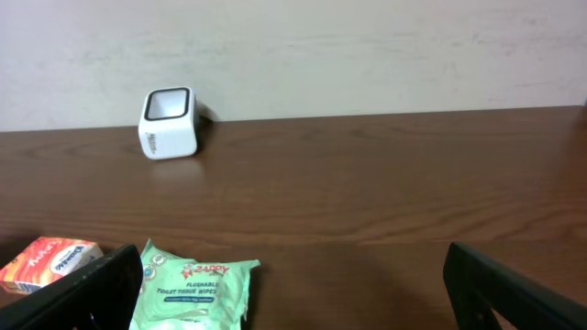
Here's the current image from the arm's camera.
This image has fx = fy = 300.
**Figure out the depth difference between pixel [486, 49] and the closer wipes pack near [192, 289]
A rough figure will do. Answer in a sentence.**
From the viewpoint, pixel [486, 49] is farther than the wipes pack near [192, 289] by approximately 287 mm.

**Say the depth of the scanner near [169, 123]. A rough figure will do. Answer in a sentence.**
The depth at the scanner near [169, 123] is 467 mm.

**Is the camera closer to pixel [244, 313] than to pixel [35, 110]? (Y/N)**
Y

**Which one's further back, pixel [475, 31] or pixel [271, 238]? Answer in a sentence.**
Between pixel [475, 31] and pixel [271, 238], the object deeper in the scene is pixel [475, 31].

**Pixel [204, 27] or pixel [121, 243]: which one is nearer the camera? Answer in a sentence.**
Between pixel [204, 27] and pixel [121, 243], the one closer to the camera is pixel [121, 243].

